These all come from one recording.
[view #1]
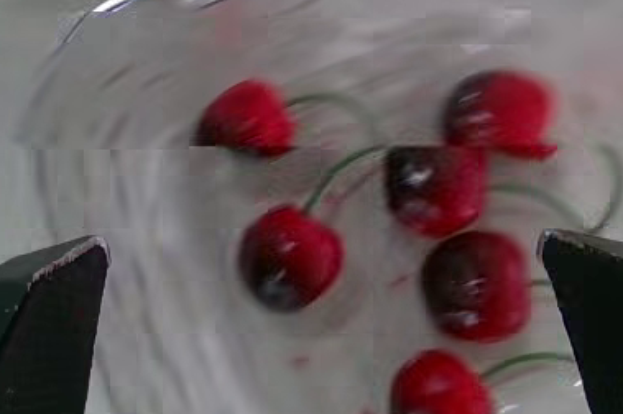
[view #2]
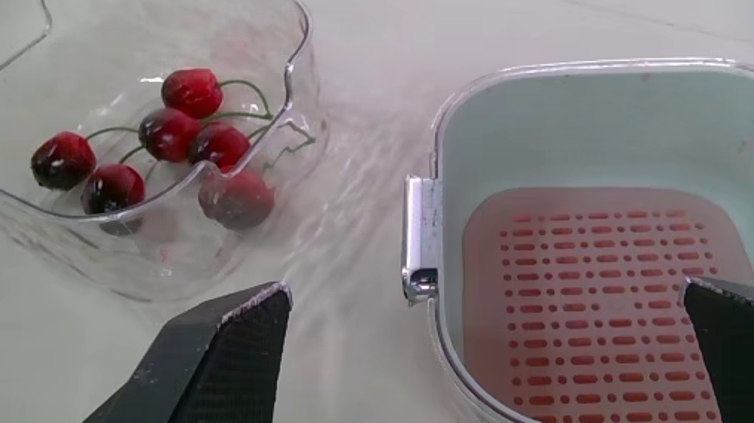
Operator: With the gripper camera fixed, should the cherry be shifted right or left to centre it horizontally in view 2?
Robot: right
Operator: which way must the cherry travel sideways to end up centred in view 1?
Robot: left
